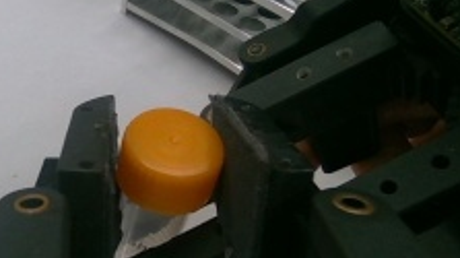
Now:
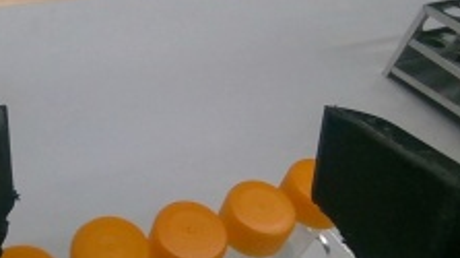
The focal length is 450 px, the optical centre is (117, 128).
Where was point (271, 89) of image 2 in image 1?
out of view
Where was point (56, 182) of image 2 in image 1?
out of view
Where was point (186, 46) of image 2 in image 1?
out of view
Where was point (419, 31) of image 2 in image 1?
out of view
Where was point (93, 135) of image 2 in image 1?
out of view
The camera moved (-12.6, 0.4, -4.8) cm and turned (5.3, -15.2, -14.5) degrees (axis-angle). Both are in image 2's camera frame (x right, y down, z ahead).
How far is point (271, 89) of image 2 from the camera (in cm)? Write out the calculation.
Match in image 1: out of view, so can't triangulate
Depth by eye ≈ 38.3 cm
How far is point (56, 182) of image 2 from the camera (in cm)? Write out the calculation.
Match in image 1: out of view, so can't triangulate
Depth by eye ≈ 28.5 cm
